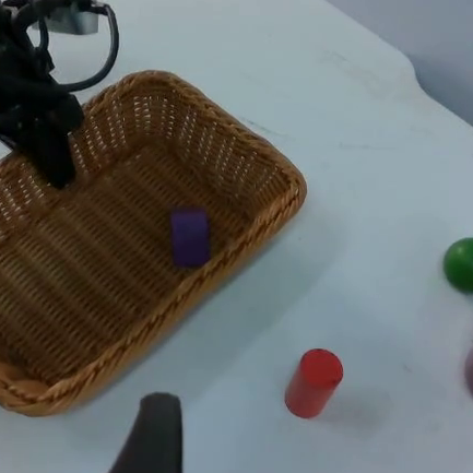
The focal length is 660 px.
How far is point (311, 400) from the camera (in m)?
0.465
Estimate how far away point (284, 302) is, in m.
0.547
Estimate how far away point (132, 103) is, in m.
0.603
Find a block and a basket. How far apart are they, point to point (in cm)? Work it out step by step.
Block: pixel (187, 237), depth ≈ 54.2 cm
Basket: pixel (261, 189), depth ≈ 56.3 cm
Gap across the image ≈ 7.6 cm
Depth gap = 56.3 - 54.2 = 2.1 cm
Total distance = √(gap across the image² + depth gap²) = √(7.6² + 2.1²) = 7.9 cm
